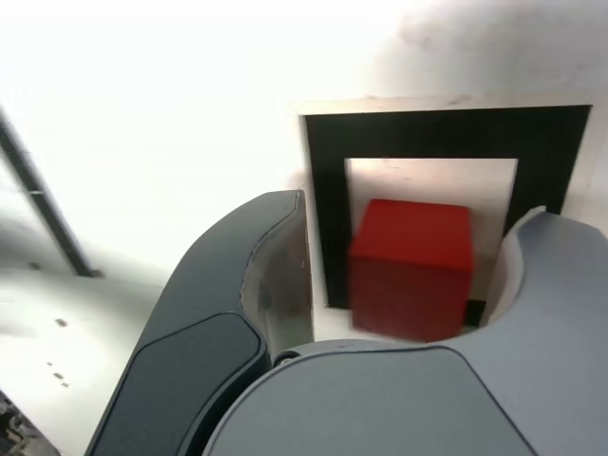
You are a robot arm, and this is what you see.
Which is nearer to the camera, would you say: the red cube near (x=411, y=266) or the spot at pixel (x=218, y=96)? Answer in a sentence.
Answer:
Checking the red cube near (x=411, y=266) against the spot at pixel (x=218, y=96), the one with less depth is the red cube near (x=411, y=266).
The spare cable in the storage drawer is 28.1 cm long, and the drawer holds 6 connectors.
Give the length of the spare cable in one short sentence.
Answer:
The spare cable is 28.1 cm long.
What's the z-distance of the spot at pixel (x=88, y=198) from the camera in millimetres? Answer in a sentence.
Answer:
The spot at pixel (x=88, y=198) is at a depth of 215 mm.
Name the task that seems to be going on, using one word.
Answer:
Manipulation
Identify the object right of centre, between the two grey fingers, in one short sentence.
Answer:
It is a red cube.
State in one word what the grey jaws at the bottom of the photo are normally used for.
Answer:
Gripping
